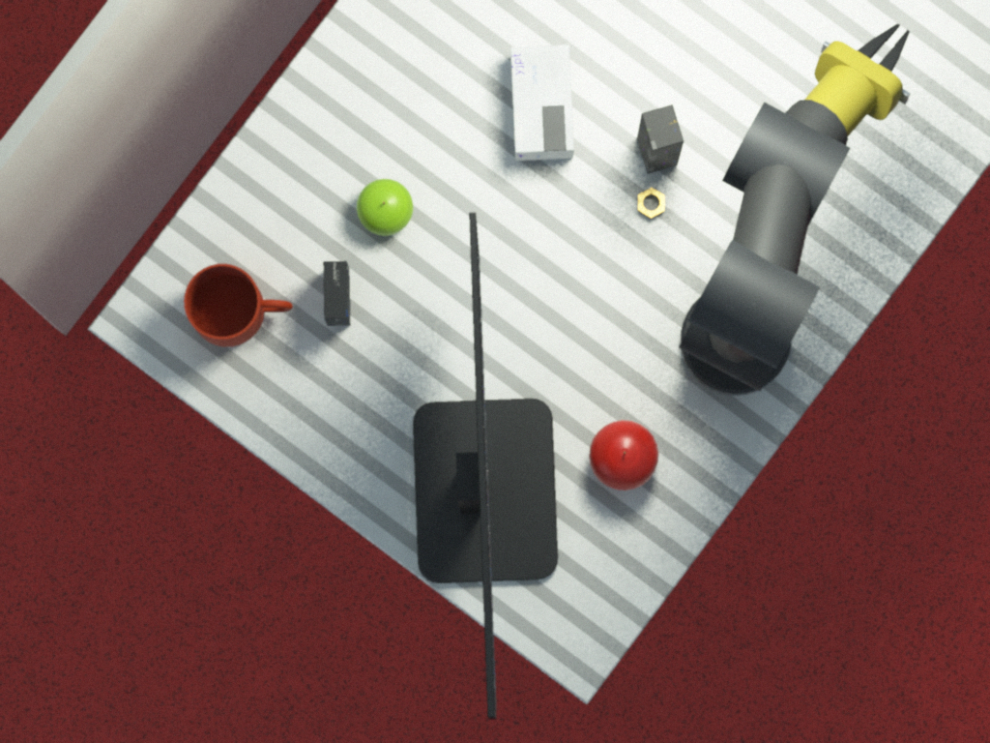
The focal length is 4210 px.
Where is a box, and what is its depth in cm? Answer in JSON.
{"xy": [336, 293], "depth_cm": 503.6}
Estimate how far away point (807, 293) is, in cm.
458.7
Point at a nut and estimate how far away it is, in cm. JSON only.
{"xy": [653, 193], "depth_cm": 511.3}
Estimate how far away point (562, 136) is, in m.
5.064
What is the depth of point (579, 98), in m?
5.141
